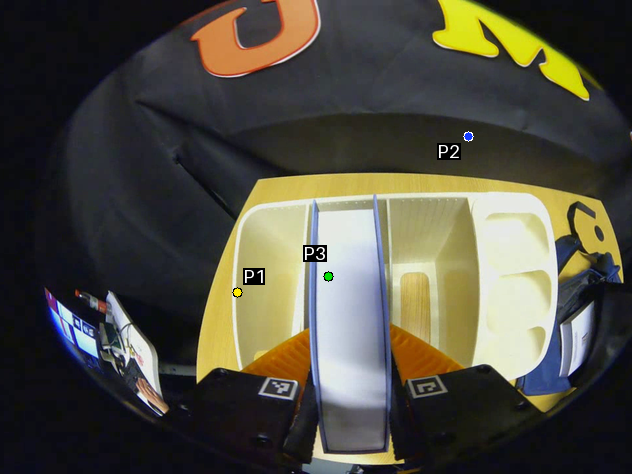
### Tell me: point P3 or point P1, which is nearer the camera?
point P3

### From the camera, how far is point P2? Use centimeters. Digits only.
26.3

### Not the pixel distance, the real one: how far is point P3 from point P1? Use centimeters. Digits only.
12.1

